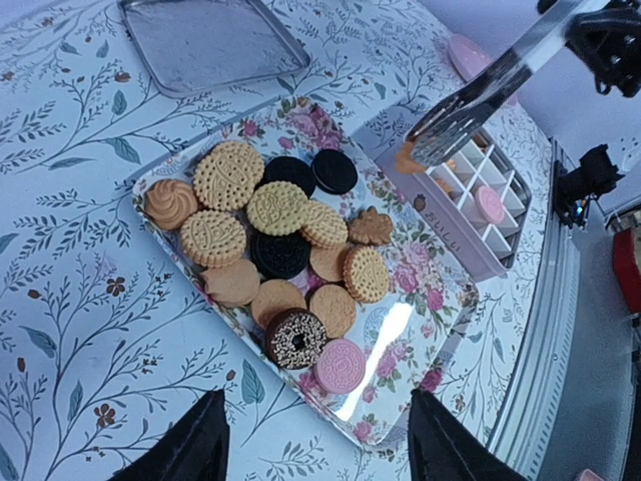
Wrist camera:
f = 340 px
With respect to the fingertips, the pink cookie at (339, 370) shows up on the right side of the frame.
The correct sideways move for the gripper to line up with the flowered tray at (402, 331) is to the right.
